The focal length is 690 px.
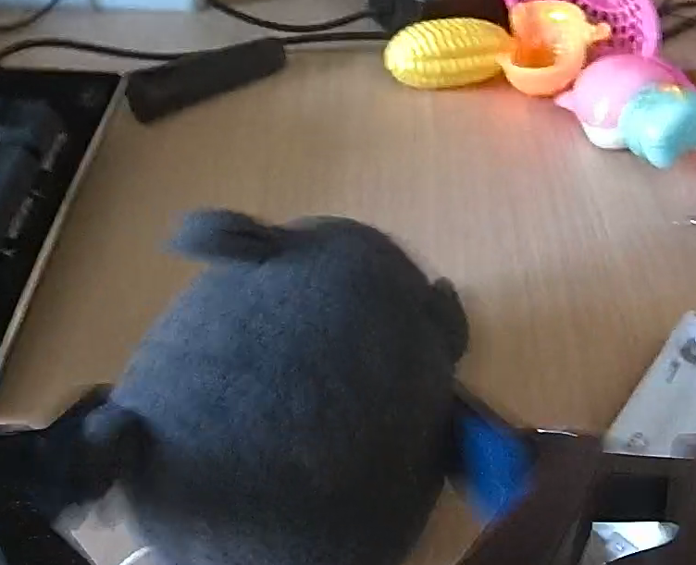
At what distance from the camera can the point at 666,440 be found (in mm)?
182

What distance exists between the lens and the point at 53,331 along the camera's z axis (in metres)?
0.20

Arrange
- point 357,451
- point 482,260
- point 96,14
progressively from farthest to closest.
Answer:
point 96,14
point 482,260
point 357,451

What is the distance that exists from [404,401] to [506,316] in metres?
0.10

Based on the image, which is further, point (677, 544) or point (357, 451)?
point (357, 451)

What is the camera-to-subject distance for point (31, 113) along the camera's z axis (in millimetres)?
201

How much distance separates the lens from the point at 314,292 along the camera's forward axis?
0.12m

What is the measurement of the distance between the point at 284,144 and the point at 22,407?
0.14 meters

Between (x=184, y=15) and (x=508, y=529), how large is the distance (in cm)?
32.4

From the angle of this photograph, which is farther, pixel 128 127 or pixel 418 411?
pixel 128 127

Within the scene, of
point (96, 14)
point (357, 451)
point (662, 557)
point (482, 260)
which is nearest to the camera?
point (662, 557)

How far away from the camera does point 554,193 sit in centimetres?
25.6

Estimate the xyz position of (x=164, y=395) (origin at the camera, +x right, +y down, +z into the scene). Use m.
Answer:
(-0.031, 0.020, 0.115)

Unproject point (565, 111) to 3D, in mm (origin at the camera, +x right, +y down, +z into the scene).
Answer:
(100, -76, 298)

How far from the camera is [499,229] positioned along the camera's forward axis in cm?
24.0

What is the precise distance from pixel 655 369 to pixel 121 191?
193mm

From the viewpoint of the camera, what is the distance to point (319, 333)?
121mm

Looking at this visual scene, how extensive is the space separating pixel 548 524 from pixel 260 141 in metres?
0.21

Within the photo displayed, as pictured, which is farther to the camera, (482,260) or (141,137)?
(141,137)

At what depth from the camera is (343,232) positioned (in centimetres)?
13.5

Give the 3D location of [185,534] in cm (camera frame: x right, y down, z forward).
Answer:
(-2.6, 4.3, 10.9)

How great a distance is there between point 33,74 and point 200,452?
174 millimetres

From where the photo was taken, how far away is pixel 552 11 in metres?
0.29
